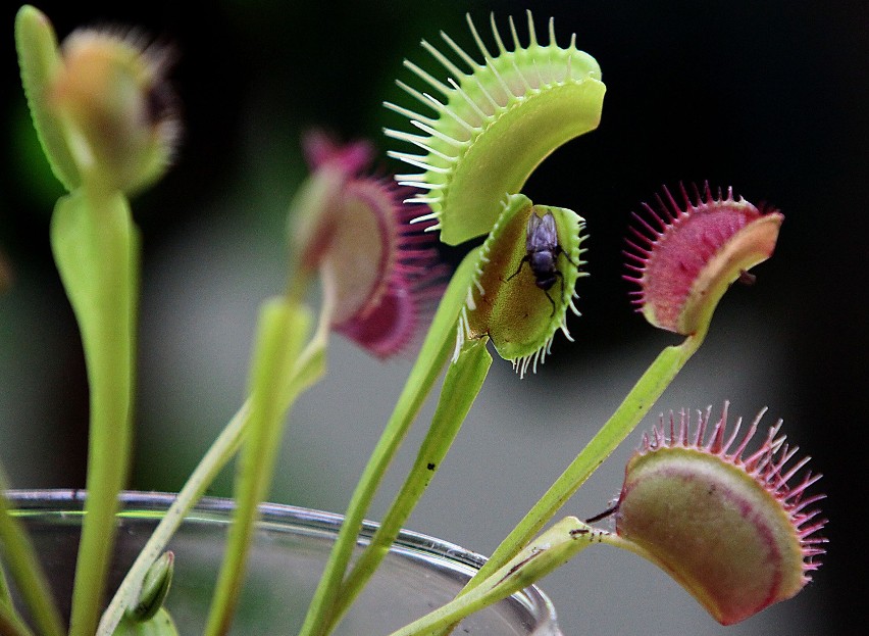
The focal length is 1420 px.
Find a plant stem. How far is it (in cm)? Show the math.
Location: (594, 452)
Endpoints: (463, 593), (706, 328)
Apparent size = √((706 − 463)² + (593 − 328)²) = 360 px
Actual size ≈ 2.8 cm
Depth = focal length × actual size / apparent size = 1420 × 2.8 / 360 = 11.0 cm
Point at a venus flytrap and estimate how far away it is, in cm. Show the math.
Location: (687, 304)
Endpoints: (473, 586), (733, 200)
Apparent size = √((733 − 473)² + (586 − 200)²) = 465 px
Actual size ≈ 3.5 cm
Depth = focal length × actual size / apparent size = 1420 × 3.5 / 465 = 10.7 cm
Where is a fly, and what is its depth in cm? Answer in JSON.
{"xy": [543, 253], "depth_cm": 10.8}
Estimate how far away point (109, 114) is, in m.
0.086
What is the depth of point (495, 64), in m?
0.110
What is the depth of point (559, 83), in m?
0.107
